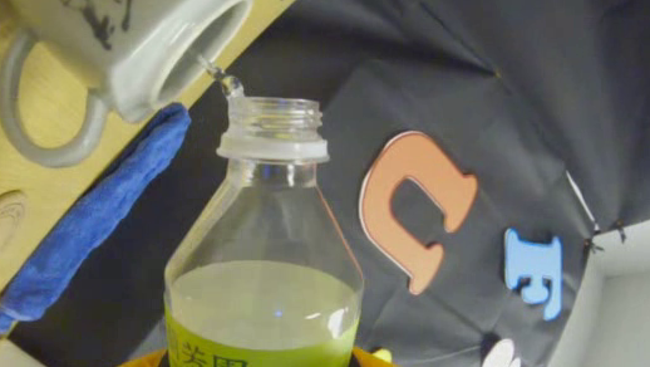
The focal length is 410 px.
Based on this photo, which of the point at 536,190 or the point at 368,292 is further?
the point at 536,190

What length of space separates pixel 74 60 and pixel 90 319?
23.16 inches

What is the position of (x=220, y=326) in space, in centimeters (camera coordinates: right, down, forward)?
(-2.6, 4.1, 9.4)

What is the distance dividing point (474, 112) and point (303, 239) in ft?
3.356

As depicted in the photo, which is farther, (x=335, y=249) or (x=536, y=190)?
(x=536, y=190)

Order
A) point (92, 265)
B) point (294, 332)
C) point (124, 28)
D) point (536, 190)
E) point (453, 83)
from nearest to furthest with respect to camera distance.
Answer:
point (124, 28) → point (294, 332) → point (92, 265) → point (453, 83) → point (536, 190)

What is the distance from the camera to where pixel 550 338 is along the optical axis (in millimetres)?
1158

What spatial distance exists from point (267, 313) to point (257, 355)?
13 millimetres

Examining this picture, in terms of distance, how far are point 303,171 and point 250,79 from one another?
0.651 m

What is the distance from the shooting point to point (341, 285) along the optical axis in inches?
4.31

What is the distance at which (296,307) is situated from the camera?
9.9 cm

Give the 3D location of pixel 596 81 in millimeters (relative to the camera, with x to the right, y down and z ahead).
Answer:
(743, -301, 874)

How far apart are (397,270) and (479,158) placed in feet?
1.383

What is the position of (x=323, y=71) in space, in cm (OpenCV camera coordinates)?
(0.1, -26.0, 79.8)

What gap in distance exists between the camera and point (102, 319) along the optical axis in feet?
1.691

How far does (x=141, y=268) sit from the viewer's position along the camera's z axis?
56.1cm

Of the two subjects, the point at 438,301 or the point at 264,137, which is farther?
the point at 438,301

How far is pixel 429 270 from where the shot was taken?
34.09 inches

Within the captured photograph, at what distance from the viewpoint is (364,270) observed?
0.770 metres

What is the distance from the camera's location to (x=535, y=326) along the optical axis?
1.099 meters

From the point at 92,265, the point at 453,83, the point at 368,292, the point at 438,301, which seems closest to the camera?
the point at 92,265

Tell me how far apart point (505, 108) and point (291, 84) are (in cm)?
69.6

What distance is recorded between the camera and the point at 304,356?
0.319 feet
